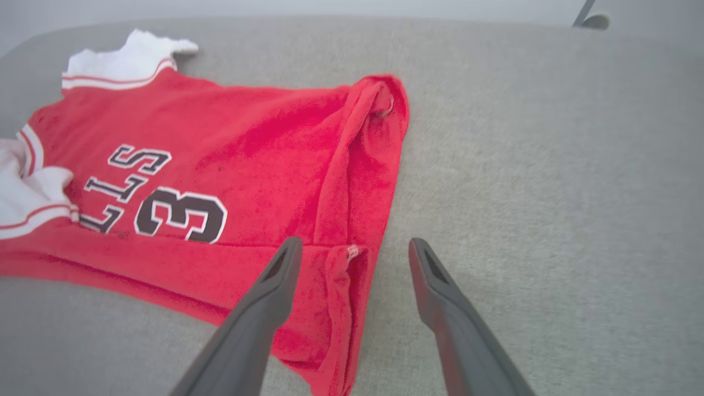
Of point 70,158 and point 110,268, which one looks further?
point 70,158

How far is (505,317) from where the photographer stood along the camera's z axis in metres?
0.168

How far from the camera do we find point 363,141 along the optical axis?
0.209 meters

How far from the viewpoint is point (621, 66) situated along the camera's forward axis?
0.821 feet

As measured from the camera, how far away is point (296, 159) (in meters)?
0.224

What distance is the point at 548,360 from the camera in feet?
0.514

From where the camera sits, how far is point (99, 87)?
298mm

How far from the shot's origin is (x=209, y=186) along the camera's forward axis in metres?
0.223

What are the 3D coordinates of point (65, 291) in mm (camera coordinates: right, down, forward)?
(-237, 79, 215)

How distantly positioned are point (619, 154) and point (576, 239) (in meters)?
0.090

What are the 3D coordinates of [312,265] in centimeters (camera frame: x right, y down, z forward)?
(-2.3, 4.2, 16.7)

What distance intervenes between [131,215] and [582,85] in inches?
16.20

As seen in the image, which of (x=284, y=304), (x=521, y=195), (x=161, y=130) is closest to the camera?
(x=284, y=304)

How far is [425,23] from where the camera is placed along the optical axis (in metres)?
0.299

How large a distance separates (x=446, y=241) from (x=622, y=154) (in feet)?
0.537

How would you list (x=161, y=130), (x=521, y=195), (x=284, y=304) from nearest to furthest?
(x=284, y=304) → (x=521, y=195) → (x=161, y=130)

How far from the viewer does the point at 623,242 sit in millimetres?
178

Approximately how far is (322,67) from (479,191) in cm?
19.0

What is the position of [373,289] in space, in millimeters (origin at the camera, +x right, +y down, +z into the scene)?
(16, 62, 183)

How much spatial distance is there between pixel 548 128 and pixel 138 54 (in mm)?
443

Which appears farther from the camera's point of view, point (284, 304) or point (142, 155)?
point (142, 155)

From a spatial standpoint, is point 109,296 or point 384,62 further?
point 384,62

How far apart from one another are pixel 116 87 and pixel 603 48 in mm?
524
